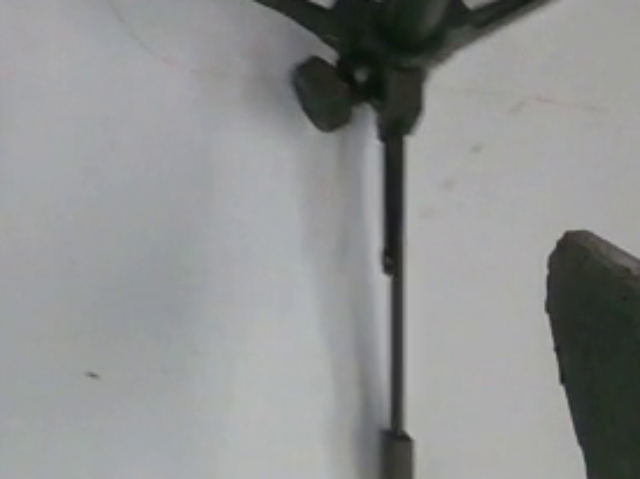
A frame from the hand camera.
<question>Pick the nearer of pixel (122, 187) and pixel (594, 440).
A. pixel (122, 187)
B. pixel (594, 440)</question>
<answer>B. pixel (594, 440)</answer>
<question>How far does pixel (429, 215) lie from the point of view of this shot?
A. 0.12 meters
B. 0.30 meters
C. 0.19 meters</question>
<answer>B. 0.30 meters</answer>
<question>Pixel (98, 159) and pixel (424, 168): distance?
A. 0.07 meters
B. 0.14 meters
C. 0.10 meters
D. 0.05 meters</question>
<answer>C. 0.10 meters</answer>
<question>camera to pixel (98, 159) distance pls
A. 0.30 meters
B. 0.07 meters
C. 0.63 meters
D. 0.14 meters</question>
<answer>A. 0.30 meters</answer>
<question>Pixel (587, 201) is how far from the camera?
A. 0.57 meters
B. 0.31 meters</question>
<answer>B. 0.31 meters</answer>
